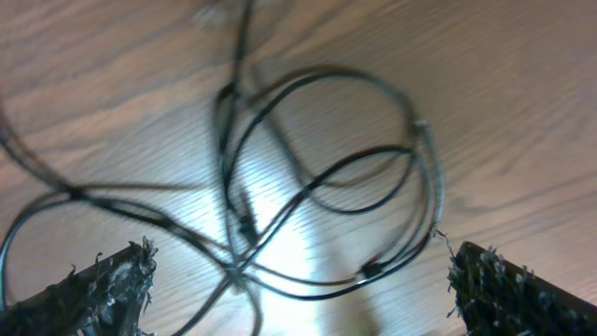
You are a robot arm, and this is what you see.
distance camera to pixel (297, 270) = 28.4 cm.
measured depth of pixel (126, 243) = 24.4 cm.
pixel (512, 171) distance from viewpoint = 28.8 cm.
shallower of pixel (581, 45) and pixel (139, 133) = Pixel (139, 133).
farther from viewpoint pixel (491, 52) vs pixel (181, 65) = Pixel (491, 52).
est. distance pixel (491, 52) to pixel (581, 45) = 8.4 cm.
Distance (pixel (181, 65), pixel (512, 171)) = 30.6 cm.
